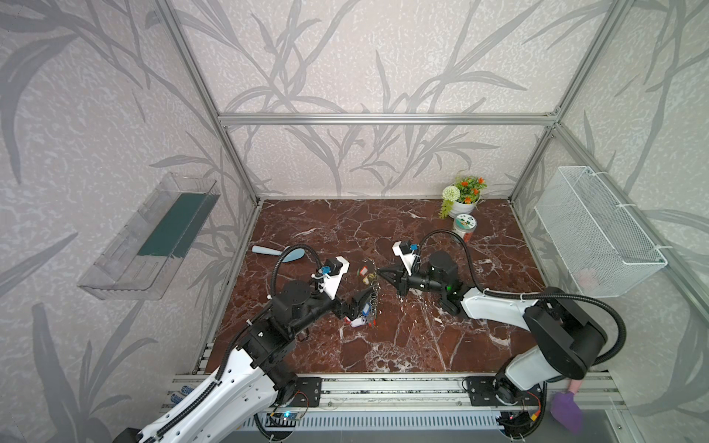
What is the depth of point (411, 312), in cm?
90.7
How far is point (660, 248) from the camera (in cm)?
61.5
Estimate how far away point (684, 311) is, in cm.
59.6
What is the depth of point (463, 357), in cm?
81.2
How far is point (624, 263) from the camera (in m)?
0.602
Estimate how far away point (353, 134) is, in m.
1.044
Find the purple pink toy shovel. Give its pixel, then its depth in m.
(564, 408), 0.718 m
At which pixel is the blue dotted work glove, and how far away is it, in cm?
(185, 390), 75.4 cm
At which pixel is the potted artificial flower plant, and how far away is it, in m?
(461, 196), 1.066 m
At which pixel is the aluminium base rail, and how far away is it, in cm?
(358, 401), 74.1 cm
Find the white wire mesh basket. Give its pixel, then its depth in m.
(600, 258), 0.789 m
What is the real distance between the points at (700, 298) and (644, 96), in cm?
49.3
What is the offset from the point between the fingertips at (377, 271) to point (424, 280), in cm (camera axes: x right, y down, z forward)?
12.7, 1.4, -6.8
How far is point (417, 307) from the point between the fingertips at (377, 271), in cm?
22.5
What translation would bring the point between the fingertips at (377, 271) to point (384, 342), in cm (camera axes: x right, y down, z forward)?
2.3, 22.6, 3.4
